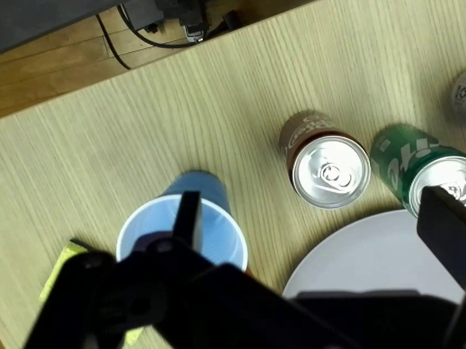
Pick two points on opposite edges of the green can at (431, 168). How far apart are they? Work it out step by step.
True span ≈ 5.5 cm
Opposite edges: (408, 211), (444, 145)
Span in the image = √((444 − 408)² + (211 − 145)²) = 75 px
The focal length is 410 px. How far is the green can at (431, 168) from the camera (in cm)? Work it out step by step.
Depth = focal length × true span / span in the image = 410 × 5.5 / 75 = 30.1 cm
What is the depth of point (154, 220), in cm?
32.5
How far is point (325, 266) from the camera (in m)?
0.412
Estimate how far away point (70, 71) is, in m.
1.213
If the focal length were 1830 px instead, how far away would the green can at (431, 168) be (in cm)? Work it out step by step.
Depth = focal length × true span / span in the image = 1830 × 5.5 / 75 = 134.2 cm
